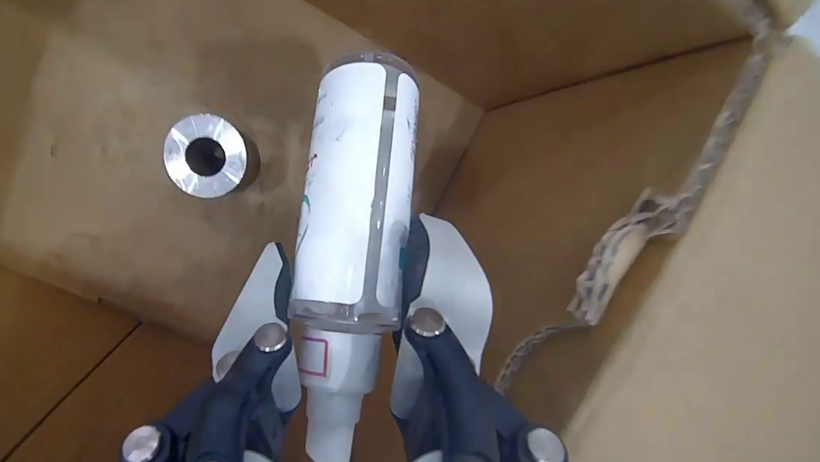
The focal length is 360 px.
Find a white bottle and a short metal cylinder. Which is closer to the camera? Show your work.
White bottle: at (358, 181), depth ≈ 11.1 cm
Short metal cylinder: at (210, 159), depth ≈ 20.0 cm
Depths: 11.1 < 20.0
Answer: white bottle
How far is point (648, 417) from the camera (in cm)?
9.5
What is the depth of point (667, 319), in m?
0.09
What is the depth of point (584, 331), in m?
0.11
